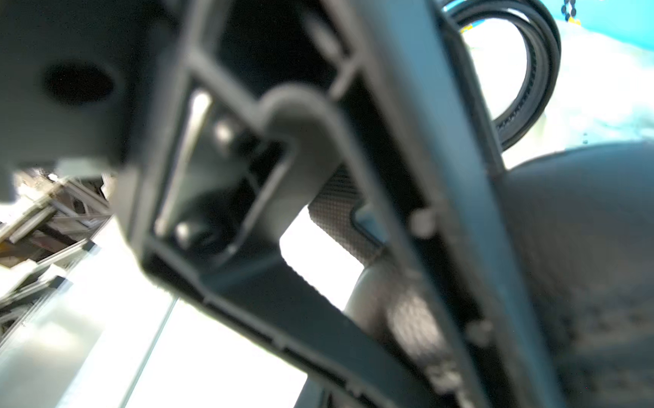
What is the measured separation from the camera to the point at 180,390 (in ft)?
0.978

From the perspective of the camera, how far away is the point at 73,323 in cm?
54.4

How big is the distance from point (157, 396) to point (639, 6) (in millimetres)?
714

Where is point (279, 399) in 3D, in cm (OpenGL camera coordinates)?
(-4.1, -16.3, -23.3)

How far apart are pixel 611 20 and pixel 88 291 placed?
1040 millimetres

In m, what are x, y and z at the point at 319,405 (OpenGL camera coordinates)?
(-0.002, -0.049, -0.067)

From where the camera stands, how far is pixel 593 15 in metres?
0.338

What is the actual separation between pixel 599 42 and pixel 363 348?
49.7cm

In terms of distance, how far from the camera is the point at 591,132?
0.776 feet

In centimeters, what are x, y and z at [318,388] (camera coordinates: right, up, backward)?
(-0.2, -4.8, -7.1)

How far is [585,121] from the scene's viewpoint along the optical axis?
24.7cm

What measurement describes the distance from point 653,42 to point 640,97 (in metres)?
0.101

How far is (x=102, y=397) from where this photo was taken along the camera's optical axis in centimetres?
36.3

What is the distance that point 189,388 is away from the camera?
0.294m

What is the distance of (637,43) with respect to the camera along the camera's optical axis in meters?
0.280

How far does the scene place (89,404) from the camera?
0.368 metres

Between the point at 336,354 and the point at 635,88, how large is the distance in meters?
0.410
